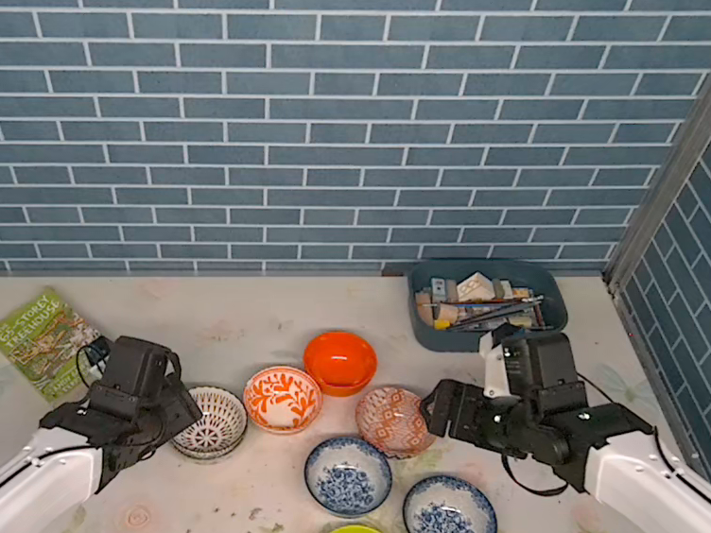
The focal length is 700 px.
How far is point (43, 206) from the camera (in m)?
1.155
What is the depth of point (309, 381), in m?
1.026
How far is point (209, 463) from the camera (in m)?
0.949
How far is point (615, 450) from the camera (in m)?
0.588
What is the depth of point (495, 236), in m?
1.210
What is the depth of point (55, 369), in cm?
106.5
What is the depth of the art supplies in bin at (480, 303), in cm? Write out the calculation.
Real size: about 21.8 cm
Edge pixels: (415, 303), (544, 303)
Size in pixels = 544 - 415 = 129 px
Depth = focal length * real size / size in pixels = 700 * 21.8 / 129 = 118.3 cm
